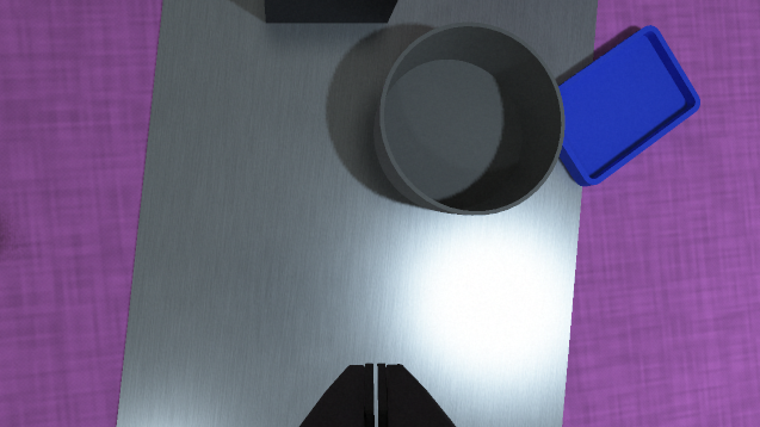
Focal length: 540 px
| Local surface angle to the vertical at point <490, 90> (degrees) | 90 |
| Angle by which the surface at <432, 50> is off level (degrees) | 84 |
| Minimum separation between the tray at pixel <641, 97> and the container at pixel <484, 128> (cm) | 0.9 |
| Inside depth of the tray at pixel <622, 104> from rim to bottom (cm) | 0.9 |
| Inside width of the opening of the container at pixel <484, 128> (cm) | 11.6 |
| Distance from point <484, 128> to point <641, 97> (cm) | 12.9 |
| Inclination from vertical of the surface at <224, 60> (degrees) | 90 |
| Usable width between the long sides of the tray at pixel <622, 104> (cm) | 6.7 |
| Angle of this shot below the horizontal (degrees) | 79 |
